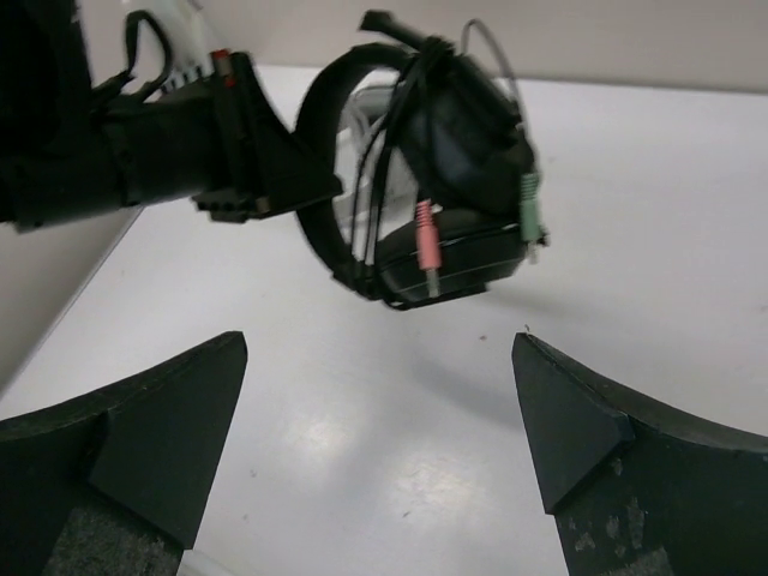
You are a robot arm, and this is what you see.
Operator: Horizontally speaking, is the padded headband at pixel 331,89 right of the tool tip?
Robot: no
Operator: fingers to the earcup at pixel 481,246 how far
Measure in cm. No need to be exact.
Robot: around 11 centimetres
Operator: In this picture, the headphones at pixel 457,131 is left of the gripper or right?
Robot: right
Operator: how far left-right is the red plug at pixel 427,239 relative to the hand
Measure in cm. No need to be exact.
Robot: right by 2 centimetres
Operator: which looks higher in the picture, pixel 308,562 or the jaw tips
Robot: the jaw tips
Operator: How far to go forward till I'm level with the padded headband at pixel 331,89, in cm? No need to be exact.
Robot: around 21 centimetres
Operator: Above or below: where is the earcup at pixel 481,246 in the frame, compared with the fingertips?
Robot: above
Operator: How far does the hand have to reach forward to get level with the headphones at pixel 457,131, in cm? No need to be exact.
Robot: around 13 centimetres
